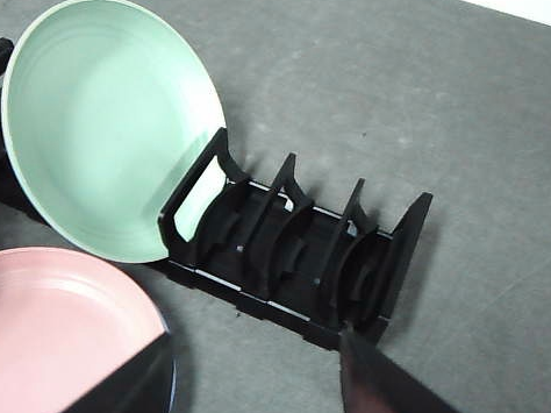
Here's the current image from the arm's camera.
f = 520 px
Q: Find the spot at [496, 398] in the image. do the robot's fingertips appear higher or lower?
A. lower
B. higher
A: B
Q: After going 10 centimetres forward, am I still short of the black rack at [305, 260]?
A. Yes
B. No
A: A
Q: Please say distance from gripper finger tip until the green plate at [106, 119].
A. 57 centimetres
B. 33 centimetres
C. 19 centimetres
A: B
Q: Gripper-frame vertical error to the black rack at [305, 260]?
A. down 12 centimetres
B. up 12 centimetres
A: A
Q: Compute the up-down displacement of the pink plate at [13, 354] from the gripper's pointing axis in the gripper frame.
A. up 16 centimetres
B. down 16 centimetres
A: B
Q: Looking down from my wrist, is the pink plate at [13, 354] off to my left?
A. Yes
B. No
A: A
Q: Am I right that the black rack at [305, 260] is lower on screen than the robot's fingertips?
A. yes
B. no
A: B
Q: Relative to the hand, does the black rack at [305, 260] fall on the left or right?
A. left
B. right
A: B
